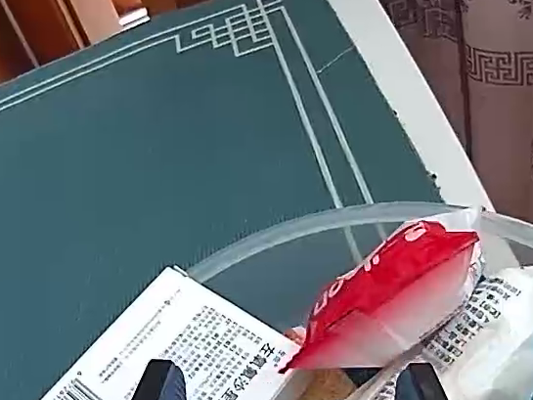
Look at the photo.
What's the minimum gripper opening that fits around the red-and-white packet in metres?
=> 0.028
